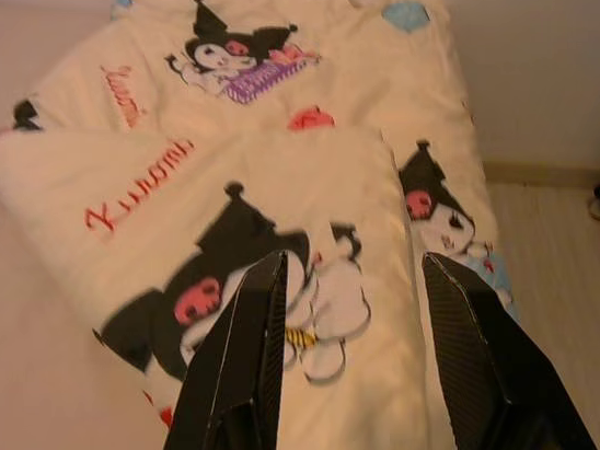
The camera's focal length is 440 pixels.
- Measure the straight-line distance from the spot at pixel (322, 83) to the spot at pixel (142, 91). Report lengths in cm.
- 27 centimeters
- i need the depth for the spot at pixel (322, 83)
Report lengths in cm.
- 69 centimeters
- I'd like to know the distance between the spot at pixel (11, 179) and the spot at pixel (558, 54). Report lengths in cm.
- 95 centimeters
